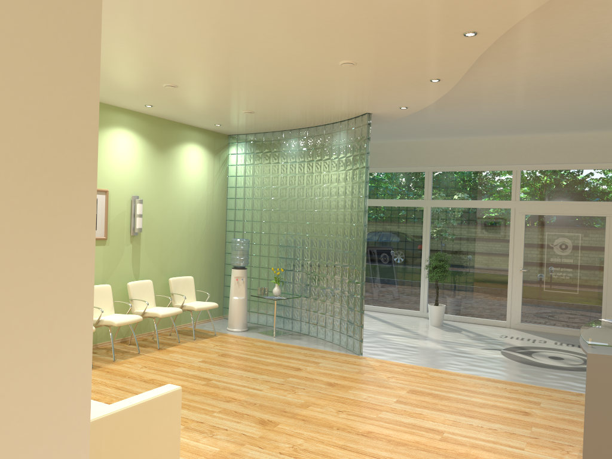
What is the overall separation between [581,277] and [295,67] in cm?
675

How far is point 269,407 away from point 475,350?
3949mm

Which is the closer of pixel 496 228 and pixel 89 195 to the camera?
pixel 89 195

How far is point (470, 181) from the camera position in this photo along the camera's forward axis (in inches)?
399

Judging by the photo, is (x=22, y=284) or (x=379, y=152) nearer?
(x=22, y=284)

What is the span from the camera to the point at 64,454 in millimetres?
2193

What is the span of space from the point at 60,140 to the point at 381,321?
842 centimetres

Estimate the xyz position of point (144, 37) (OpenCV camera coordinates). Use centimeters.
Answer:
(-137, -163, 450)

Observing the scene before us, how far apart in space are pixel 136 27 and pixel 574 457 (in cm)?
496

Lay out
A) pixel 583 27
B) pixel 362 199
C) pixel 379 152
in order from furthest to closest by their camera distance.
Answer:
pixel 379 152
pixel 362 199
pixel 583 27

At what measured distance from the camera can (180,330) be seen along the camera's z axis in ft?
28.2

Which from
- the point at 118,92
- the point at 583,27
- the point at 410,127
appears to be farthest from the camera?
the point at 410,127

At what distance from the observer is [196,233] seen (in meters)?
8.98

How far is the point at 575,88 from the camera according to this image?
245 inches

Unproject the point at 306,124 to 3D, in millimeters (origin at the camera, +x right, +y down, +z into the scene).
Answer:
(14, -1646, 8268)

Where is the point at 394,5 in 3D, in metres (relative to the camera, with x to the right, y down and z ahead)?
(0.61, -1.55, 3.66)

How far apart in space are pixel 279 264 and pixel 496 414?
460 cm

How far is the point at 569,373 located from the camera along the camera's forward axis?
6813 millimetres

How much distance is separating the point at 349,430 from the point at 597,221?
21.9ft

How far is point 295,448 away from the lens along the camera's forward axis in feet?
14.0

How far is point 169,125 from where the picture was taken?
833 centimetres

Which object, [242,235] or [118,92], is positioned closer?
[118,92]

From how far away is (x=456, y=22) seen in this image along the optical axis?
3.94m
